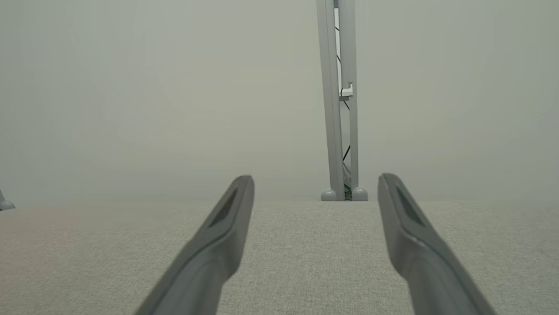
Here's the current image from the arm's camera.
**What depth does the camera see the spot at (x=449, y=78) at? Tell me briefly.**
0.587 meters, roughly.

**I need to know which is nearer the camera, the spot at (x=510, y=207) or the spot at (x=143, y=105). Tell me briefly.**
The spot at (x=510, y=207).

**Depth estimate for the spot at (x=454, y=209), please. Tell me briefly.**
Somewhere near 0.402 meters.

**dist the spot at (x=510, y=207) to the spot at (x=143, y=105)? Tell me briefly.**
Best guess: 0.736 meters.

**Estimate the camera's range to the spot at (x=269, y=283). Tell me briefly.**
Close to 0.307 meters.

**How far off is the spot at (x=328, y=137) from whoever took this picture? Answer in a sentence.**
That's 0.692 meters.

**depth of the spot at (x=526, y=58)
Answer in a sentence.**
Its depth is about 0.534 meters.

